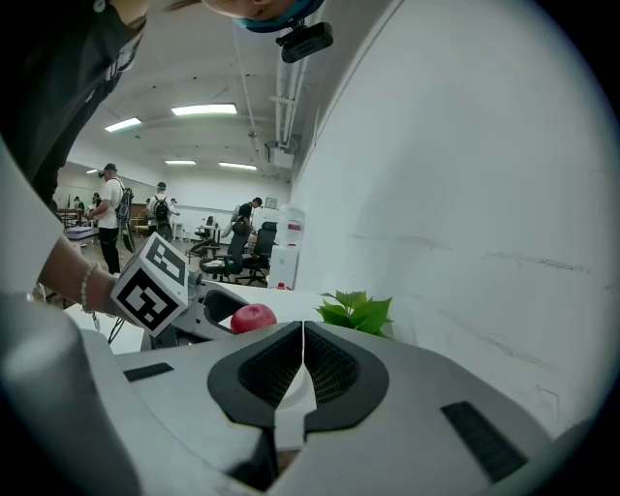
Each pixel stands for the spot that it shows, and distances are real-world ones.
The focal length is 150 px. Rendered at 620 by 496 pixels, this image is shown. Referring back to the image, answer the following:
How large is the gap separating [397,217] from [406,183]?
83 millimetres

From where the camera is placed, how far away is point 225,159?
375.0cm

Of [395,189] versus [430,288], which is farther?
[395,189]

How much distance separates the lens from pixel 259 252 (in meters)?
2.47

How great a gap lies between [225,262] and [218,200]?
11.431ft

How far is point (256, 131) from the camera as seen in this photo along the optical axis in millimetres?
2701

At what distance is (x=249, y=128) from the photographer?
265.4 cm

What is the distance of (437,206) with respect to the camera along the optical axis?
209 mm

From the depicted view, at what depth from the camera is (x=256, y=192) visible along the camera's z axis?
4236 millimetres

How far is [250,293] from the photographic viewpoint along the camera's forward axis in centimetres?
61.5

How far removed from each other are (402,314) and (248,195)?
4829 millimetres

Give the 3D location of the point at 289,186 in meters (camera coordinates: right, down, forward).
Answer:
(-0.663, -1.896, 4.338)

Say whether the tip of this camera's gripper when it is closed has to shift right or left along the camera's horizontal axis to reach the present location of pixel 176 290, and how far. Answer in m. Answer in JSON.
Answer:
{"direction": "left", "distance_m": 0.120}

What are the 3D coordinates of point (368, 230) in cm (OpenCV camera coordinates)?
(17.8, -5.2, 42.7)

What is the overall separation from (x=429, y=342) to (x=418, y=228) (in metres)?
0.21

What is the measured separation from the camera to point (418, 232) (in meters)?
0.25

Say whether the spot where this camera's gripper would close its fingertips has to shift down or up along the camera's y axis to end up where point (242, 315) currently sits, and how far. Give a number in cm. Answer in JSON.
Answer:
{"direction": "down", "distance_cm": 5.2}

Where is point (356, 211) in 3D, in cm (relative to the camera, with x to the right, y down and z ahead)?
(16.9, -12.9, 50.8)

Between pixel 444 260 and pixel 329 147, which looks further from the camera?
pixel 329 147

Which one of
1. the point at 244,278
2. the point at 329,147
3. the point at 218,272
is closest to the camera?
the point at 329,147

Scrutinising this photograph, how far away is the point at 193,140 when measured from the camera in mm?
2927

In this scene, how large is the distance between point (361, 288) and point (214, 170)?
5441 mm

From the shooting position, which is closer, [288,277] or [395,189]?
[395,189]

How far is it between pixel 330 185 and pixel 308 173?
3.506 ft

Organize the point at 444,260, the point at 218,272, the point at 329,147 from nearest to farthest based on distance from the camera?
the point at 444,260 < the point at 329,147 < the point at 218,272

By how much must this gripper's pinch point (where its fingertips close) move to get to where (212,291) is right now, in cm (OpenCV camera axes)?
(-15.0, 1.8, 9.7)

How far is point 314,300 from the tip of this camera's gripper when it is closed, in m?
0.56
